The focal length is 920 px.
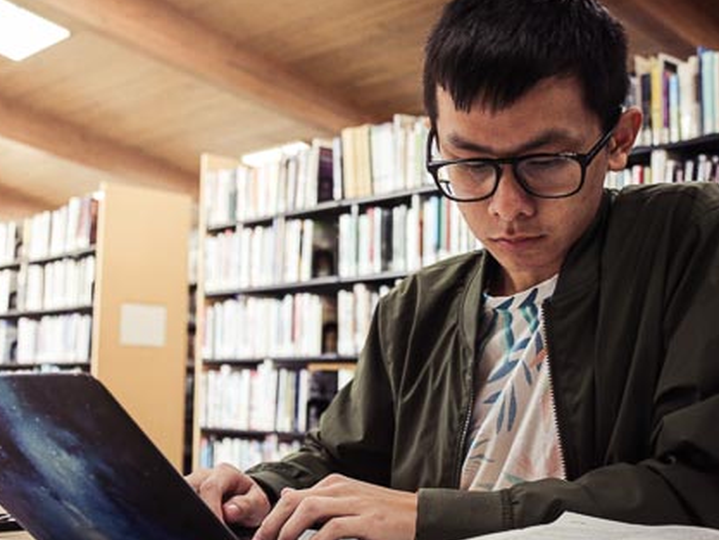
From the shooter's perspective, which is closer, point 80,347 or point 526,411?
point 526,411

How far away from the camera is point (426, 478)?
3.73ft

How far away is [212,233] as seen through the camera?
16.9 ft

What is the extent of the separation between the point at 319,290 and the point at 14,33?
11.7 ft

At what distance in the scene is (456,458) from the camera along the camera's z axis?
3.64 feet

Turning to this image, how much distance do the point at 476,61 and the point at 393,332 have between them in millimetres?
427

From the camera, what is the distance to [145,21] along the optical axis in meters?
5.95

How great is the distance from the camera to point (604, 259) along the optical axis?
3.48 ft

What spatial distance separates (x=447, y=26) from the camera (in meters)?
1.08

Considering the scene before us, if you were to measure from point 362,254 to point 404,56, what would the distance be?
2.82m

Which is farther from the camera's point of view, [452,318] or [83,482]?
[452,318]

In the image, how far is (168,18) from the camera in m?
6.09

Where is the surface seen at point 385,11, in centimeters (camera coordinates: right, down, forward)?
(17, -167, 592)

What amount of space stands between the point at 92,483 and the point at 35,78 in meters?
7.56

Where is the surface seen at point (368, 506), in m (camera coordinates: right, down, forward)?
(0.01, 0.20, 0.77)

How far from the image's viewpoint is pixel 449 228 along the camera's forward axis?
382 cm

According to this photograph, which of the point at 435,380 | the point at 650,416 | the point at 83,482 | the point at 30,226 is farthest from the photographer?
the point at 30,226

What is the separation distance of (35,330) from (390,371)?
5396mm

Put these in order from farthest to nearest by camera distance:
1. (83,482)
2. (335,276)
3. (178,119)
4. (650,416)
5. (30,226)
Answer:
(178,119)
(30,226)
(335,276)
(650,416)
(83,482)

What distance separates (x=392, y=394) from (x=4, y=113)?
7667mm

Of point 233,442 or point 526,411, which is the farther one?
point 233,442

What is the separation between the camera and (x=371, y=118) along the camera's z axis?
292 inches

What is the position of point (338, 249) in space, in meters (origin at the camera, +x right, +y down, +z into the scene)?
(-0.10, -0.10, 4.34)
